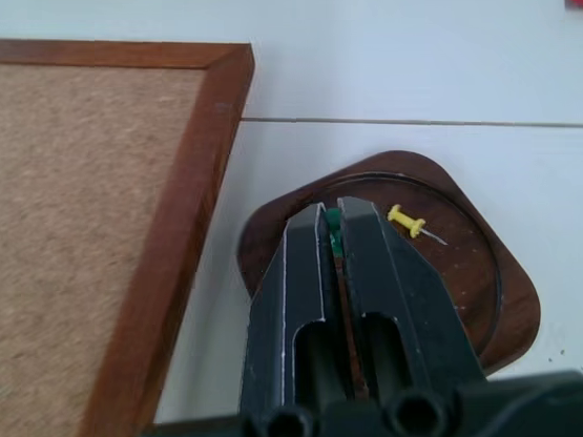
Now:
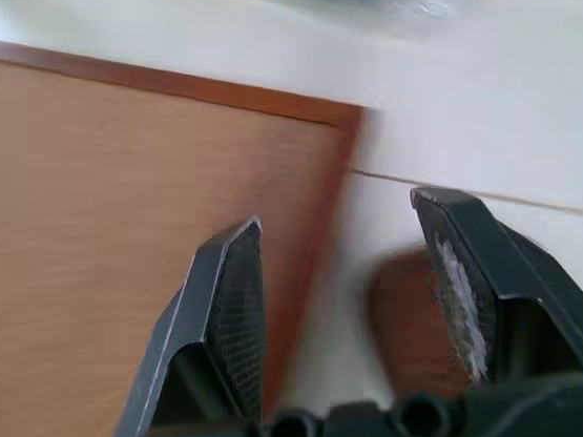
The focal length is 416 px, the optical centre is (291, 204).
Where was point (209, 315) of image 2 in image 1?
on the gripper
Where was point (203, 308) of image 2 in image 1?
on the gripper
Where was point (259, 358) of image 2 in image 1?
on the gripper
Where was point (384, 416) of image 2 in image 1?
on the gripper
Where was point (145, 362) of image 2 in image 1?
on the gripper
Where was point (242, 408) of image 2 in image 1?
on the gripper
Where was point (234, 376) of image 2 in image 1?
on the gripper
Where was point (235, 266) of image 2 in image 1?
on the gripper
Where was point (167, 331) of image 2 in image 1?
on the gripper
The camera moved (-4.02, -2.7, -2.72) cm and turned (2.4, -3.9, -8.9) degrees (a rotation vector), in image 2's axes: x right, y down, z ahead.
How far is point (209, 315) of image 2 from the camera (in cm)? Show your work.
In image 1: it moves with the camera, so can't triangulate
Depth by eye ~ 6.5 cm
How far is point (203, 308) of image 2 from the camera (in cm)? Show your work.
In image 1: it moves with the camera, so can't triangulate
Depth by eye ~ 6.6 cm
